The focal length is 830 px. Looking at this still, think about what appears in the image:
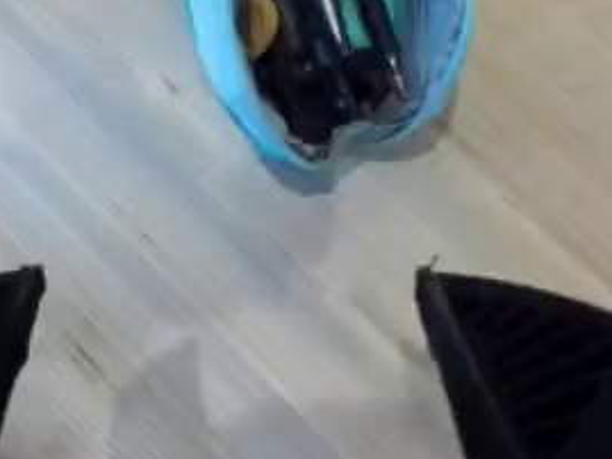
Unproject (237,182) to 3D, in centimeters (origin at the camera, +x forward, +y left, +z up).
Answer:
(41.1, 3.4, 2.3)

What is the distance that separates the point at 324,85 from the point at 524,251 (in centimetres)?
12.6

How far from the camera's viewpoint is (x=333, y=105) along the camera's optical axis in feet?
1.262

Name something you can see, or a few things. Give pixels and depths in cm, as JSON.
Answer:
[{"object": "bag", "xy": [428, 10], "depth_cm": 35.6}]

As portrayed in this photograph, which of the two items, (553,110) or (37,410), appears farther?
(553,110)

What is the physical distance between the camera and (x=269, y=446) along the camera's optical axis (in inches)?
15.66

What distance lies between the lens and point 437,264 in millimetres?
410

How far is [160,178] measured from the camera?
0.409 m

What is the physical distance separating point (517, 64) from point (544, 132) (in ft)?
0.120

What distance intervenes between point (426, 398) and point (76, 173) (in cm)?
20.3

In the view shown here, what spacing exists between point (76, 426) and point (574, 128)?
0.927 ft

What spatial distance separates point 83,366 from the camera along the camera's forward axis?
1.305ft

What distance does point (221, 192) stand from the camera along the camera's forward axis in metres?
0.410

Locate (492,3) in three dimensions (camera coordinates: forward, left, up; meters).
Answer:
(0.427, -0.092, 0.114)

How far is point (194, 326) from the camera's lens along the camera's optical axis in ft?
1.320

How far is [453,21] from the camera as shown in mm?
332

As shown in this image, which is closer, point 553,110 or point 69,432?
point 69,432
